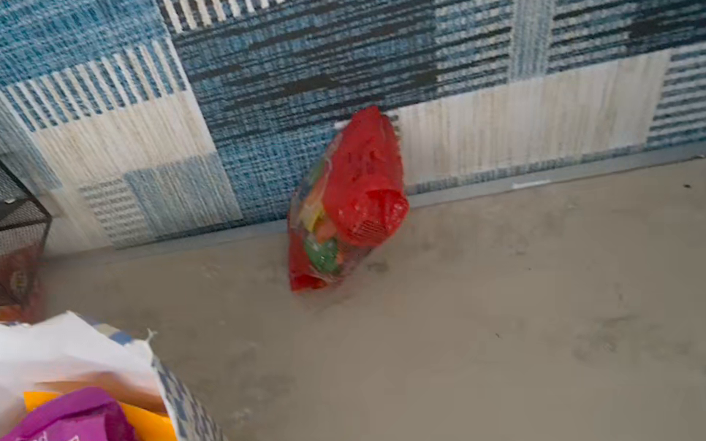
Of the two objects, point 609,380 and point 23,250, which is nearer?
point 609,380

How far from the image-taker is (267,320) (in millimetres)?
541

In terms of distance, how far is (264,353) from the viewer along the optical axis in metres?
0.518

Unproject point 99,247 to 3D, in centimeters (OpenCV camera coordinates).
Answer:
(-36.7, 3.8, 65.4)

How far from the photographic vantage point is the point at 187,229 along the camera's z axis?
0.654 metres

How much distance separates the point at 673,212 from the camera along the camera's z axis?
57.1 centimetres

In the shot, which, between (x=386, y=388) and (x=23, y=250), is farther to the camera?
(x=23, y=250)

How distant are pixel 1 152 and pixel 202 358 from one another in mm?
346

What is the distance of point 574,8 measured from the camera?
0.515 m

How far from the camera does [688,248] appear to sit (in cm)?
54.4

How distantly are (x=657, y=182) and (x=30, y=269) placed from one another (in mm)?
744

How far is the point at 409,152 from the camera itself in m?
0.611

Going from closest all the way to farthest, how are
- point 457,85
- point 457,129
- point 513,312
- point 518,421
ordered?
point 518,421 → point 513,312 → point 457,85 → point 457,129

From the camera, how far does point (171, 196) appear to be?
0.611 meters

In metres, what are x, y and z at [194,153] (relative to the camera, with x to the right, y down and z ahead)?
(-0.193, -0.076, 0.571)

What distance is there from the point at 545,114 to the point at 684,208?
0.150 meters

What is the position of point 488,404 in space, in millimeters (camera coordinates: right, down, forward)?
(109, 149, 468)

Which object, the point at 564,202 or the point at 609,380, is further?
the point at 564,202

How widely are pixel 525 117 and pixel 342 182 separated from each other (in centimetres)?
23.7

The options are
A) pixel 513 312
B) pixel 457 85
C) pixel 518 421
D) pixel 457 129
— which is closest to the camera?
pixel 518 421

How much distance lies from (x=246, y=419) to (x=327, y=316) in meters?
0.129

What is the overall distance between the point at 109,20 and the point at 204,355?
34.3 centimetres

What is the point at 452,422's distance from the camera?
0.460 m
